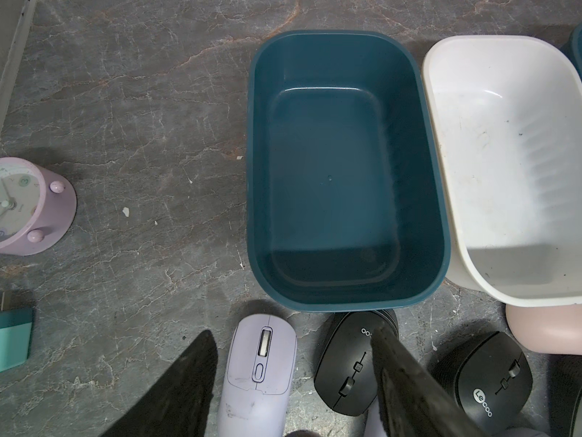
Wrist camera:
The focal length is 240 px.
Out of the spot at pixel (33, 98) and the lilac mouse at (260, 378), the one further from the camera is the spot at pixel (33, 98).
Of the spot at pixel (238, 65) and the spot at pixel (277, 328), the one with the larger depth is the spot at pixel (238, 65).
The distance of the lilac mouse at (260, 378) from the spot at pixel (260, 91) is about 0.25 m.
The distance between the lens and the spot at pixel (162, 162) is 0.27 m.
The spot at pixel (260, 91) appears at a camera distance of 0.25 m.
